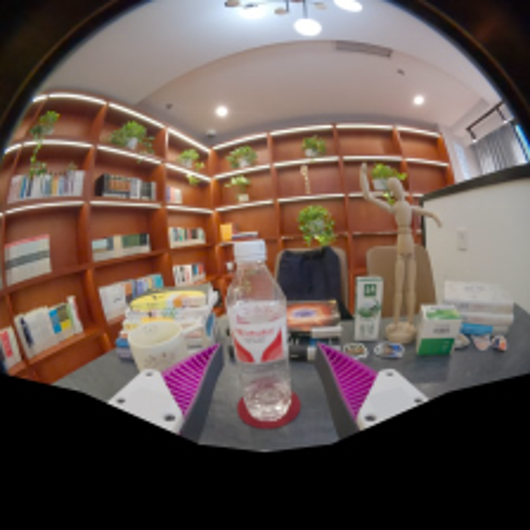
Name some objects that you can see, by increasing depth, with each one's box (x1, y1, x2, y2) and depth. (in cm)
- clear plastic bottle: [227, 239, 291, 421]; 18.0 cm
- red round coaster: [237, 393, 300, 428]; 23.7 cm
- wooden mannequin figure: [360, 163, 442, 343]; 34.1 cm
- green and white box: [355, 277, 383, 341]; 36.6 cm
- book: [286, 300, 341, 334]; 44.6 cm
- beige chair: [367, 244, 438, 317]; 90.7 cm
- green potted plant: [111, 121, 154, 154]; 117.9 cm
- green potted plant: [177, 149, 199, 168]; 198.7 cm
- green potted plant: [303, 135, 327, 159]; 198.9 cm
- green potted plant: [298, 206, 336, 246]; 206.1 cm
- green potted plant: [227, 147, 258, 168]; 219.4 cm
- green potted plant: [225, 175, 251, 201]; 227.2 cm

